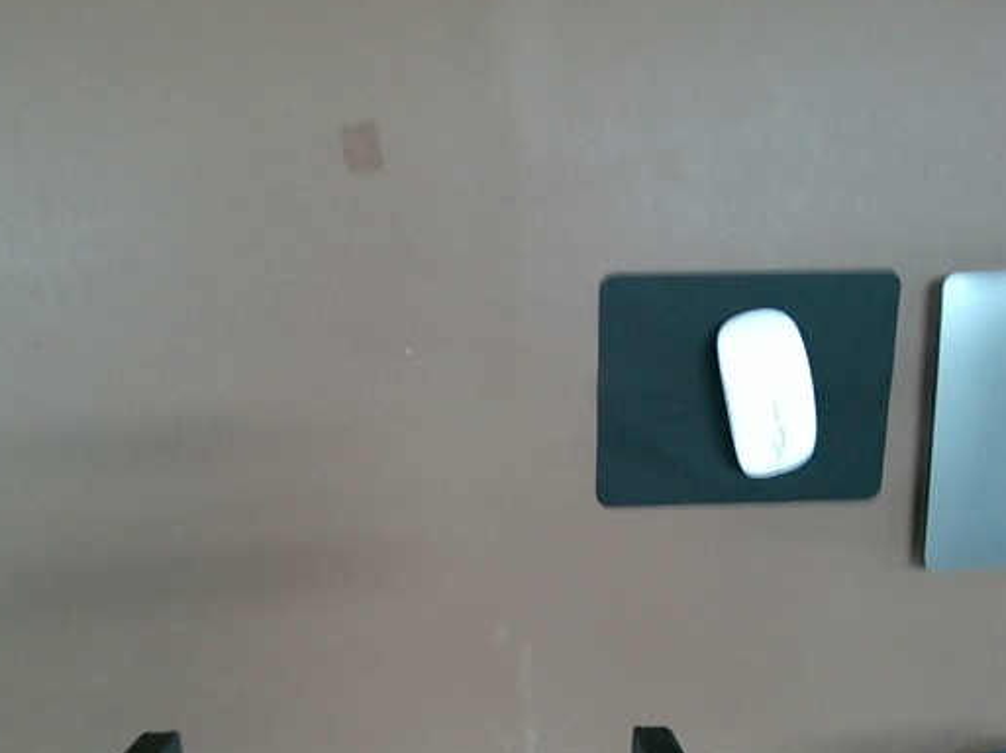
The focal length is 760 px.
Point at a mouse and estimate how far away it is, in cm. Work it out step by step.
Pixel: (767, 393)
Edge pixels: (754, 311), (783, 473)
Span in the image = √((783 − 754)² + (473 − 311)²) = 165 px
Real span ≈ 11.5 cm
Depth = focal length × real span / span in the image = 760 × 11.5 / 165 = 53.0 cm
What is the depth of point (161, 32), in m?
0.46
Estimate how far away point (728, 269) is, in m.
0.51
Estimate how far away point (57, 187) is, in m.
0.48
